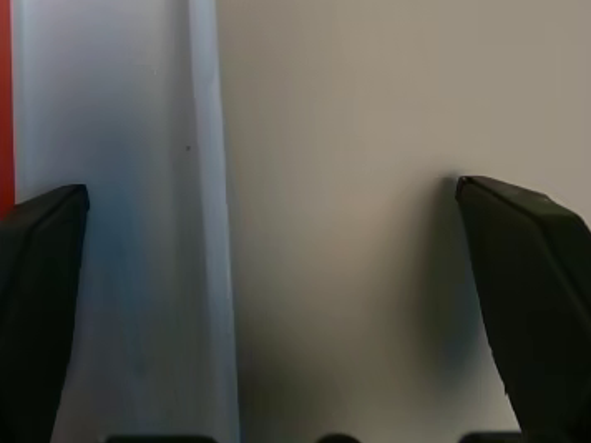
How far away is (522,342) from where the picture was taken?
0.101 m

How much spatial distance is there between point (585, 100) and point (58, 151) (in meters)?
0.101

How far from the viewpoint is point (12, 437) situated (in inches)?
3.23

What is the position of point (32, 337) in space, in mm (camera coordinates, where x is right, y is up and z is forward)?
(-37, -16, 89)

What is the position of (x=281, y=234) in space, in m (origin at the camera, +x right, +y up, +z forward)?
(-0.003, -0.002, 0.122)

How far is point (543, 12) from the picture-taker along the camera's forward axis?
0.426ft

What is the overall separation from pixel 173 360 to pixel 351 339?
0.033 metres

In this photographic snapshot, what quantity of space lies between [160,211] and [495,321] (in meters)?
0.062

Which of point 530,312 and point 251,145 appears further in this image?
point 251,145

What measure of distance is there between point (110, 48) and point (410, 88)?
0.058 m

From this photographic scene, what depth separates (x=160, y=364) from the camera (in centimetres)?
12.4

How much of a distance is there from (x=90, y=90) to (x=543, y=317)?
87 mm

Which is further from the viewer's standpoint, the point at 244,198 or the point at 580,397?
the point at 244,198

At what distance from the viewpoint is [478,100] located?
0.128 meters

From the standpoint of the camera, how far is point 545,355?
0.094 m

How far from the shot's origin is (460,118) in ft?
0.417

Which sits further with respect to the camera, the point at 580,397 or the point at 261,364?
the point at 261,364

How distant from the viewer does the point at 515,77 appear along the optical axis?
0.129 metres

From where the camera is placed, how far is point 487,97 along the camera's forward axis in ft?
0.420

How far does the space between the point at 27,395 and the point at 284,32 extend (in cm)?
7.8

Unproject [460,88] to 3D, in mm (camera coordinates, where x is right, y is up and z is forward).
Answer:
(31, 25, 127)
